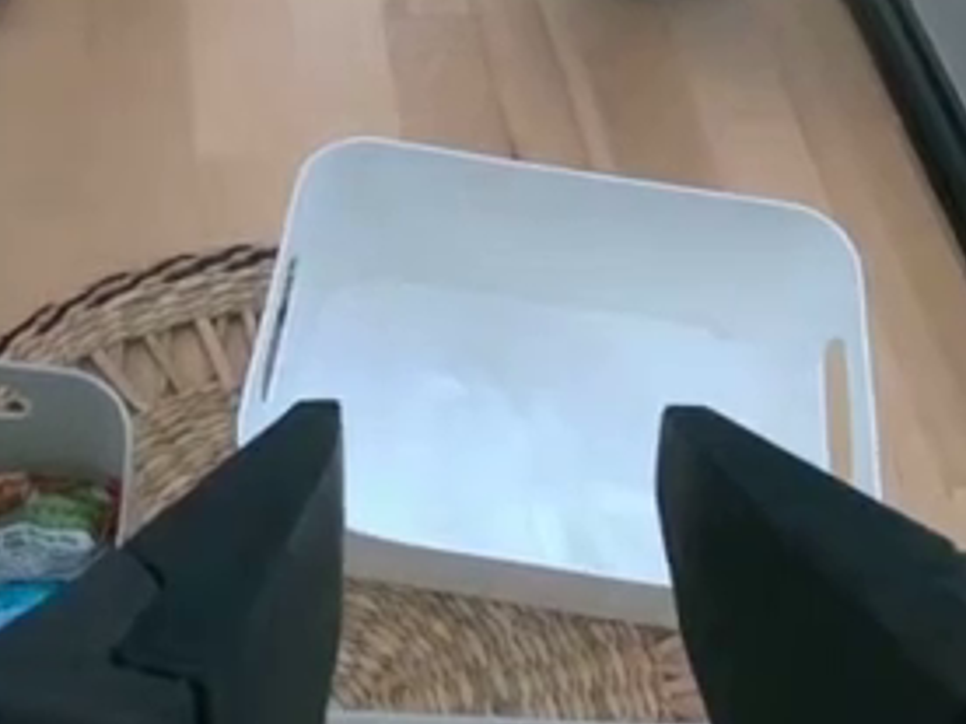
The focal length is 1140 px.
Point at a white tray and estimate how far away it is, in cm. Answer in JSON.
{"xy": [512, 302], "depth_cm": 46.0}
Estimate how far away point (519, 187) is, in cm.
40.4
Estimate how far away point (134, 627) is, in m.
0.065
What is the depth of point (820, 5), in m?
0.595
